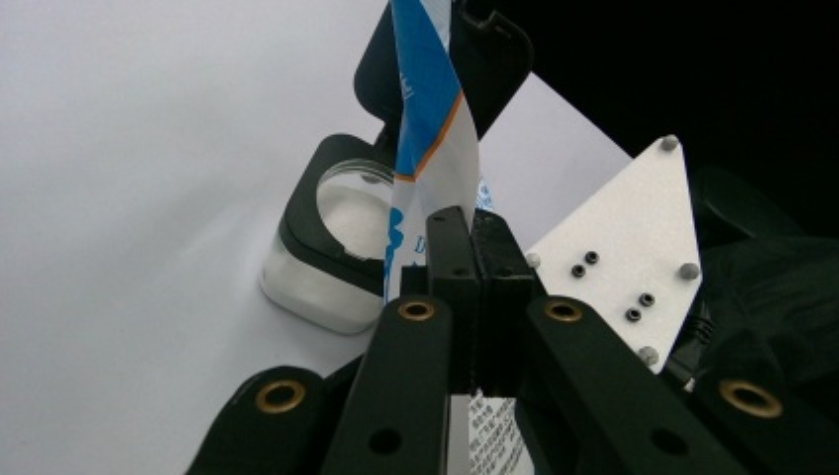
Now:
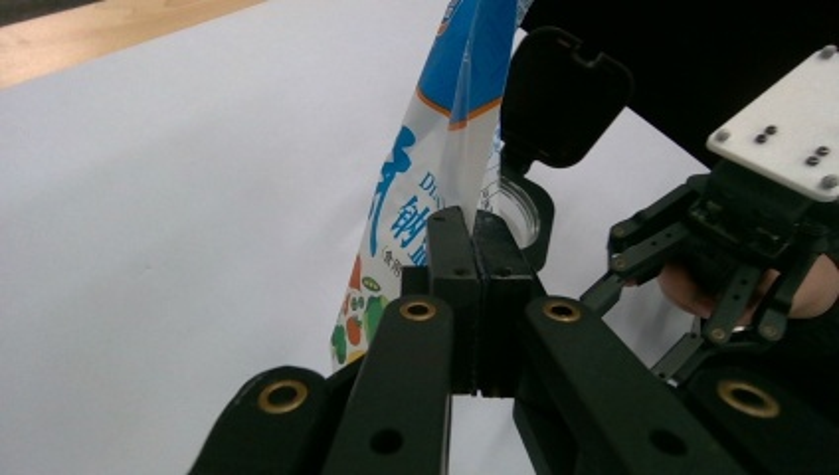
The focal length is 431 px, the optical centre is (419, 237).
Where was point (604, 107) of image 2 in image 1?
[505, 78]
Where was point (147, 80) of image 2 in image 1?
out of view
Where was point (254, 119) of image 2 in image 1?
[64, 83]
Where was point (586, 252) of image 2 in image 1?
hidden
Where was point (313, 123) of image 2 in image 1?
[155, 91]
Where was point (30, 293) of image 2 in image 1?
out of view
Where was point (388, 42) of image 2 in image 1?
out of view
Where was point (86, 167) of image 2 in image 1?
out of view
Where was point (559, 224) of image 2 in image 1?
hidden
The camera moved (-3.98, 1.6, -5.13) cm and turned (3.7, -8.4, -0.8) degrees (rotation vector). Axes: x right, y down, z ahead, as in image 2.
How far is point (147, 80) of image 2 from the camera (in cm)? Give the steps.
In image 1: out of view, so can't triangulate
Depth by eye ≈ 32.5 cm
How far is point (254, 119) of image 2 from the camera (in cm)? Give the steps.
In image 1: (64, 83)
Lens distortion: small
Corrected for the turn = (64, 83) rotated by (-3.7, 8.4, 0.8) degrees = (166, 123)
Shift in x = 166 - 254 = -88 px
Pixels from centre = 166 - 419 = -253 px
Depth = (focal length · move right - pixels from centre · move ahead) / shift = (431 · (-3.98) - (-253) · (-5.13)) / (-88) = (-1715.38 - 1297.89) / (-88) = -3013.27 / (-88) = 34.2 cm
